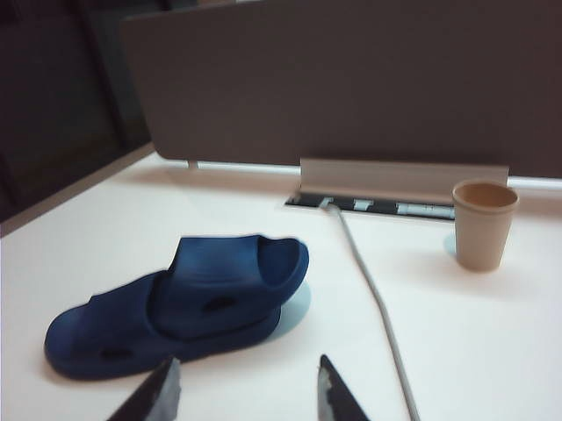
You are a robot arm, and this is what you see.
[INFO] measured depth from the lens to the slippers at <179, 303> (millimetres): 418
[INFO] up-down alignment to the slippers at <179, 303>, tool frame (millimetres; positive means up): -221
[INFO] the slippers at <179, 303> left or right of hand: left
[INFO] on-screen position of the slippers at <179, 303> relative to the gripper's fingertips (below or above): above
